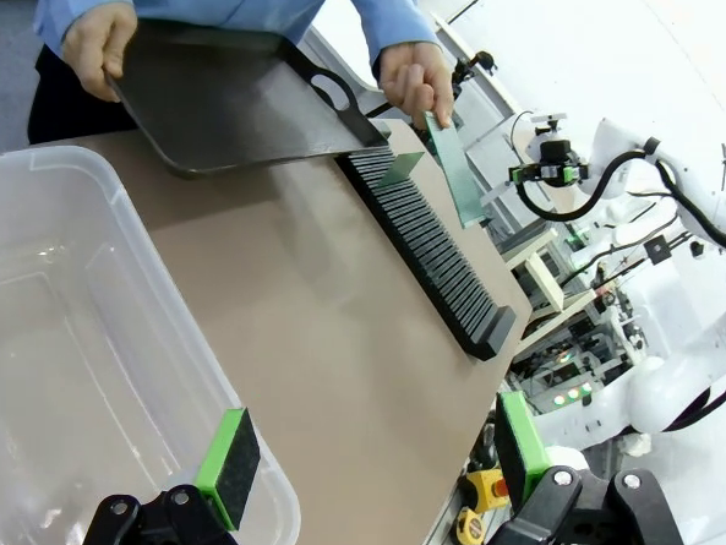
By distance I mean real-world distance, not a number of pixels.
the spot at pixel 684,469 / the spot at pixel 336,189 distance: 376.3 centimetres
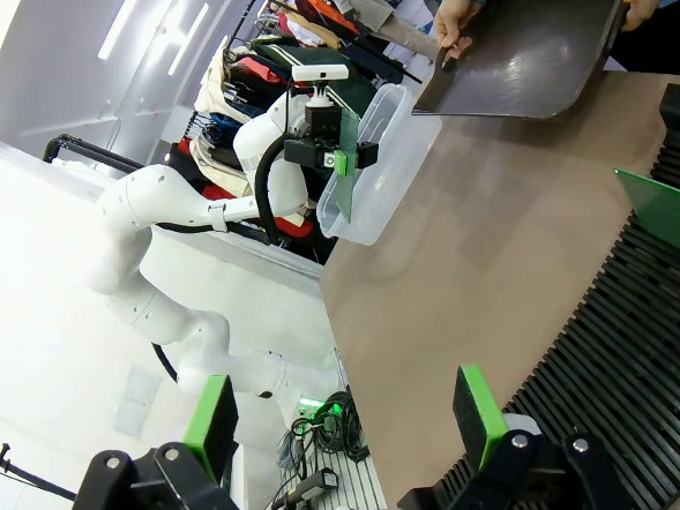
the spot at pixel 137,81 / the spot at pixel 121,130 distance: 57.1 centimetres
